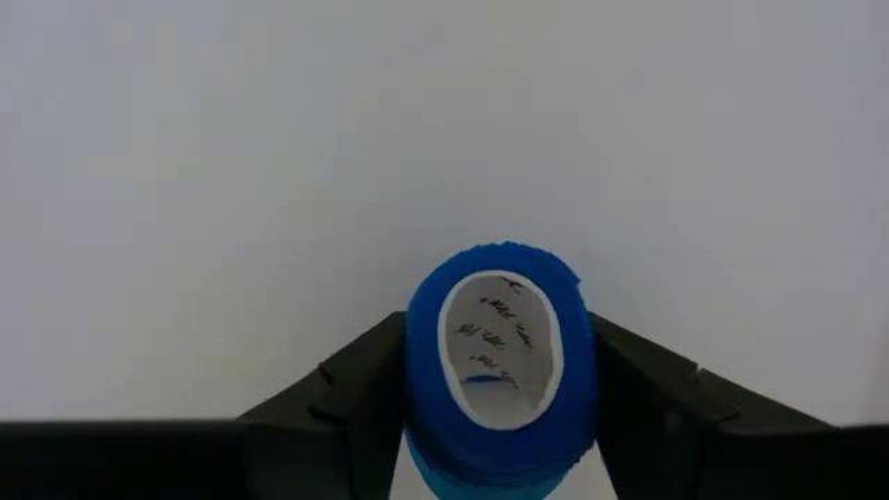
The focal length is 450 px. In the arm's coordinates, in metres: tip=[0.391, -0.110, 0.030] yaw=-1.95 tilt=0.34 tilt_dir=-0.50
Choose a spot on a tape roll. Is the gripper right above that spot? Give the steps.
Tape roll: at (499, 364)
Going straight down, the gripper lands at: (490, 329)
Gap right in the picture ≈ 0.004 m
Gap up in the picture ≈ -0.011 m
Picture right, in the arm's axes = (cos(yaw), sin(yaw)) = (cos(-1.95), sin(-1.95)) = (-0.370, -0.929)
Picture up, in the arm's axes = (-sin(yaw), cos(yaw)) = (0.929, -0.370)
Move = gap right * picture right + gap up * picture up = 0.004 * (-0.370, -0.929) + (-0.011) * (0.929, -0.370) = (-0.012, 0.000) m
Goal = tip + move = (0.391, -0.110) + (-0.012, 0.000) = (0.379, -0.110) m
Length of the move = sqrt((-0.012)^2 + 0.000^2) = 0.012 m
Lined up (within 0.02 m)? 0.012 < 0.02, so yes
